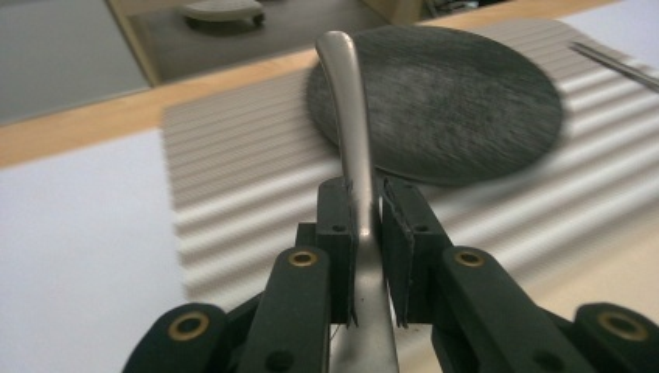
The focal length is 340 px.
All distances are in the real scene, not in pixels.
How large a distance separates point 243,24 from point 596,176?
1.784 m

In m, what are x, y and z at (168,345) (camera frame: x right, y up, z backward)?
(-0.025, -0.025, -0.053)

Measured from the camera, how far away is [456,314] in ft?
0.208

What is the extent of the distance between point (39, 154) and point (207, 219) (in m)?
0.191

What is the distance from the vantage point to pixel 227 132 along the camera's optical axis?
28.0 centimetres

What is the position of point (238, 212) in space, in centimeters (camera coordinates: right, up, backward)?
(-6.2, -1.8, -22.8)

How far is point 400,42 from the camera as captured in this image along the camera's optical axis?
1.063ft

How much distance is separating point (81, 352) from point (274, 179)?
14.6cm

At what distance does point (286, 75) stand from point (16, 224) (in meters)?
0.243

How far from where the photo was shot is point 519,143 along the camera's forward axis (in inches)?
9.51

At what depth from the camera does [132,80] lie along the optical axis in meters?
1.216

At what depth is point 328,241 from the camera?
2.99 inches

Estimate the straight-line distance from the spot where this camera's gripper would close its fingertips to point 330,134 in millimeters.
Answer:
138

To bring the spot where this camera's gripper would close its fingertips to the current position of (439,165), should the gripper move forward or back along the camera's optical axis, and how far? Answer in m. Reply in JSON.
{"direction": "forward", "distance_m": 0.118}

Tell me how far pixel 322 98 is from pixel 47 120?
27.8cm

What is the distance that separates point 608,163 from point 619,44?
20.1cm

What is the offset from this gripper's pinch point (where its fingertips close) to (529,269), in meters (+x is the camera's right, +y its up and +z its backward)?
(0.108, -0.042, -0.083)

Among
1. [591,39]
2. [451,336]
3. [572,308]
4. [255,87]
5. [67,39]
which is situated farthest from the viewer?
[67,39]

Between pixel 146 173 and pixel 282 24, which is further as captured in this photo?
pixel 282 24

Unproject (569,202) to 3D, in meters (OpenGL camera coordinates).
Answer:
(0.163, -0.012, -0.227)

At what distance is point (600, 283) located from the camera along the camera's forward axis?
18.9 centimetres

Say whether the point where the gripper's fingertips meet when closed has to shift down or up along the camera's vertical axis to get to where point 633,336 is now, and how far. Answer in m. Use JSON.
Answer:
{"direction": "down", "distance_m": 0.017}

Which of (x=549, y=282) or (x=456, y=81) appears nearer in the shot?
(x=549, y=282)

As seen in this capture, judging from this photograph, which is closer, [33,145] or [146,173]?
[146,173]

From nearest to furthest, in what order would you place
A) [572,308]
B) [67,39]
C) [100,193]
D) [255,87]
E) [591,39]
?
[572,308] < [100,193] < [255,87] < [591,39] < [67,39]

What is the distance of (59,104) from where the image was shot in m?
1.160

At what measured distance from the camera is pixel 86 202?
0.775 feet
